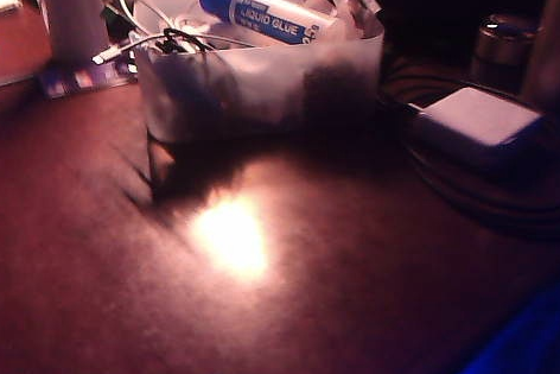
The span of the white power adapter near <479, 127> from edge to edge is 8.5 cm.
